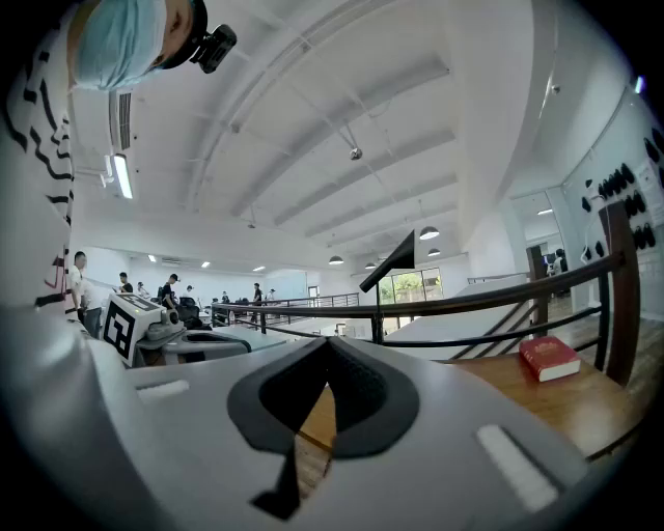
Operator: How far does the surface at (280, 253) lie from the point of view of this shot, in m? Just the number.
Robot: 5.56
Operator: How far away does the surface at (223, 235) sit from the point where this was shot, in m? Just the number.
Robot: 4.24
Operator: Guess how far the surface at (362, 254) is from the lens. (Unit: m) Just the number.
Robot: 7.10
